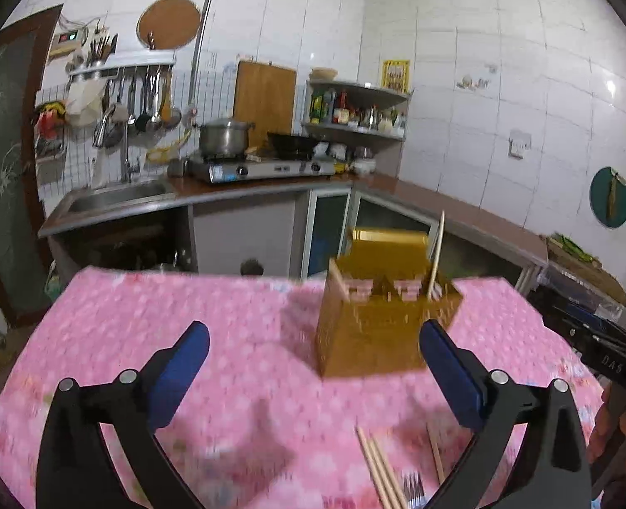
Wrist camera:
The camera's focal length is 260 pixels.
Question: Quick check: how far is the pink-clothed bench at (155, 319) from pixel (185, 440)? I need it in centimetres. Round it.
Answer: 20 centimetres

Question: Quick check: how far is pixel (452, 122) from pixel (453, 309)? I need it in centimetres. Round it.
Answer: 162 centimetres

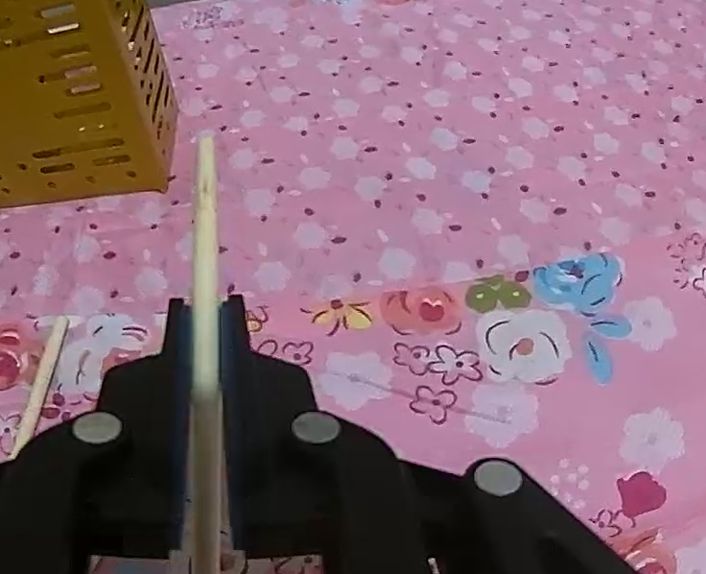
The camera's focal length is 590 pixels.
Question: Quick check: how far is pixel (293, 328) from the holder at (9, 96)? I need it in centimetres. Round it.
Answer: 17 centimetres

Question: Quick check: how far is pixel (620, 297) from pixel (385, 346)? I need it in centimetres. Round it.
Answer: 10 centimetres

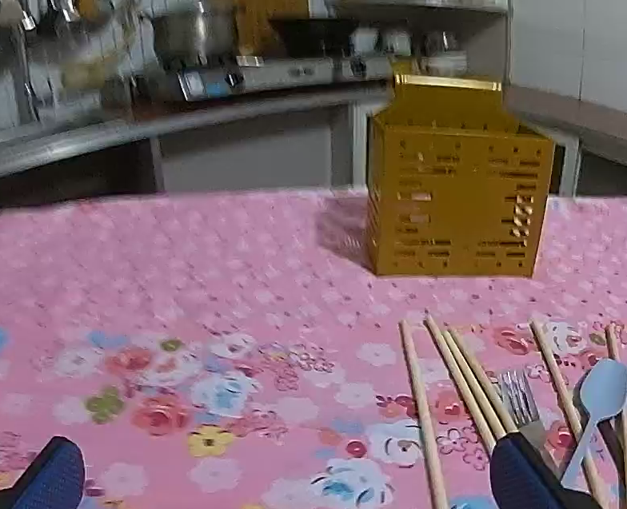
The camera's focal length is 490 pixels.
Question: Quick check: how far is the pale blue spoon at (597, 406) from the yellow slotted holder at (458, 202)? I need it in centimetres. Round it.
Answer: 20 centimetres

Question: Quick check: how far is the fork at (521, 400) from pixel (321, 416)? I need it in centimetres. Round it.
Answer: 13 centimetres

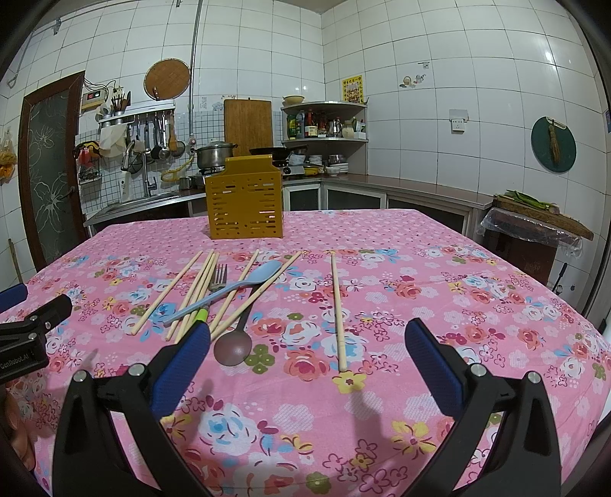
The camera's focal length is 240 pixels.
Question: Quick check: how far is the dark brown spoon at (233, 346) from the yellow slotted utensil holder at (244, 200)? I need it in centimetres. Round it.
Answer: 31 centimetres

Question: Quick check: how far is the fork at (218, 278) from the corner shelf at (324, 122)? I need it in centimetres. Round it.
Answer: 195 centimetres

